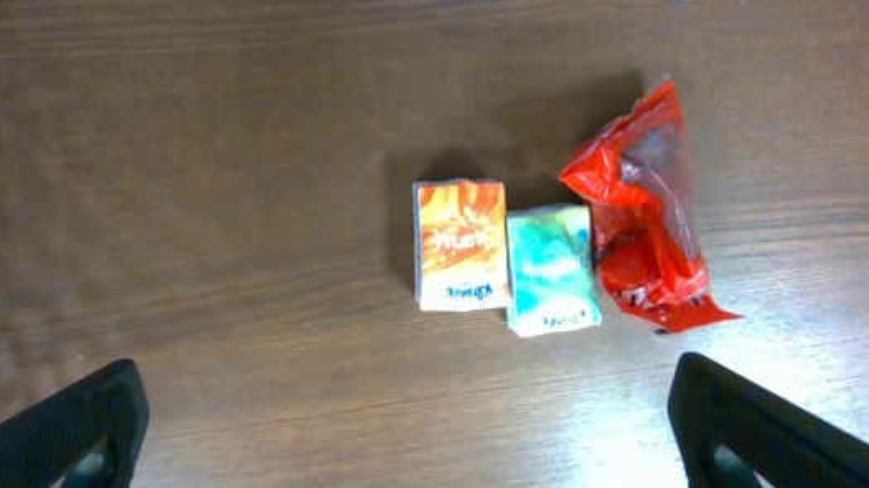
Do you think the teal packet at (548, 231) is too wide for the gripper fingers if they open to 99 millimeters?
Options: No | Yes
No
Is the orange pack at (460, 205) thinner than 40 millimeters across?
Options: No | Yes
No
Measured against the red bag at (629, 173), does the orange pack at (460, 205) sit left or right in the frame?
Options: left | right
left
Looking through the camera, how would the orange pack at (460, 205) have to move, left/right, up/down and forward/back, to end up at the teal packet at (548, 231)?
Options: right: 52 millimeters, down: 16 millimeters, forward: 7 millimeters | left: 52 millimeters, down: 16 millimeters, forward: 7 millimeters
right: 52 millimeters, down: 16 millimeters, forward: 7 millimeters
